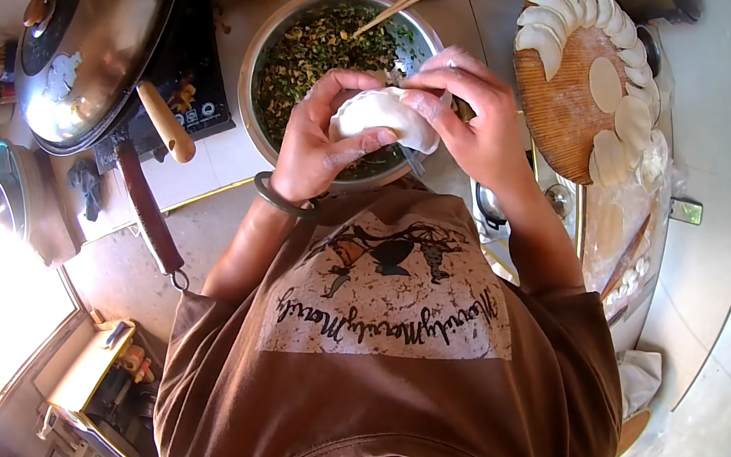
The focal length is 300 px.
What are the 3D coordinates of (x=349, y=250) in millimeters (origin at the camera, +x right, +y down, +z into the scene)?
(-14, 19, 268)

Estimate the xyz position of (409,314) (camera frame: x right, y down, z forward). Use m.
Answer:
(0.031, 0.061, 0.206)

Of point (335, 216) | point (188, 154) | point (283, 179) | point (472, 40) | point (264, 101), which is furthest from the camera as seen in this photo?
point (472, 40)

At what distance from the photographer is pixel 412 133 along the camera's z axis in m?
0.239

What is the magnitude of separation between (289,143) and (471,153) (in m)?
0.149

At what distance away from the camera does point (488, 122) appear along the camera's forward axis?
19.9 cm

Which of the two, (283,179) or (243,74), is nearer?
(283,179)

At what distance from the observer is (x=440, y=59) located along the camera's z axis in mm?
208

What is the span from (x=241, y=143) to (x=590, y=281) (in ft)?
3.189

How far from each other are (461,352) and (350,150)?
173 millimetres

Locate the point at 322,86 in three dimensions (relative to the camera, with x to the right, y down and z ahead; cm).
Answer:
(-3.6, -11.6, 22.9)

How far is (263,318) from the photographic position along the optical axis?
0.690 ft

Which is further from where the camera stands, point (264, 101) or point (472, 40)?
point (472, 40)

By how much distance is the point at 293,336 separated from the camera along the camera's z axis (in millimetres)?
194

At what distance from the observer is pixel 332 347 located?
7.52 inches

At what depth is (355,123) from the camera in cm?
23.9

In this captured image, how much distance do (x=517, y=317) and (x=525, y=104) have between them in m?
0.342

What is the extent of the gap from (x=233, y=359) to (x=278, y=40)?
429 millimetres

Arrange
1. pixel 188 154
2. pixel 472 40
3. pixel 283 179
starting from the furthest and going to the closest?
pixel 472 40, pixel 283 179, pixel 188 154

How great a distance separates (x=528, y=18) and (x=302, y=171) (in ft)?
1.347

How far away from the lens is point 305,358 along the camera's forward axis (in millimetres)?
187

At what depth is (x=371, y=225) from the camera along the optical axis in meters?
0.318

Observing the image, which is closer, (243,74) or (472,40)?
(243,74)
